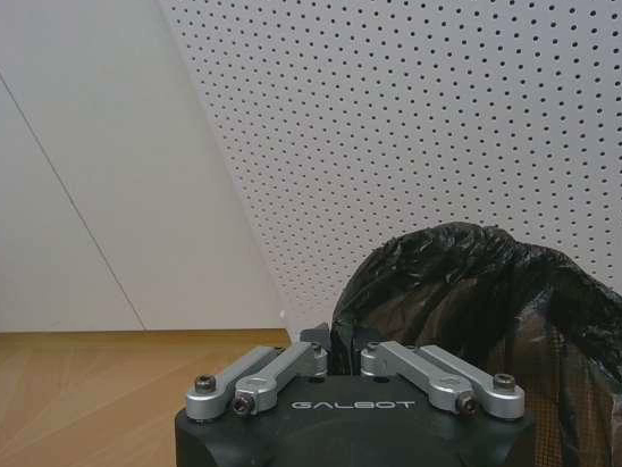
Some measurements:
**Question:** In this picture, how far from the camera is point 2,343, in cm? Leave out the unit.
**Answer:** 138.0

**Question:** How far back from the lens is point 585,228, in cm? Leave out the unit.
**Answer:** 51.6

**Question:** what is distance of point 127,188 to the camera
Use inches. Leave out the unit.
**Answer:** 32.0

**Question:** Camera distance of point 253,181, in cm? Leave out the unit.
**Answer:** 65.2

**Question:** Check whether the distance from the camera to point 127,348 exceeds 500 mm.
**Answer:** yes

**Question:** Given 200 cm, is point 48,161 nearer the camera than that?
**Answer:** yes

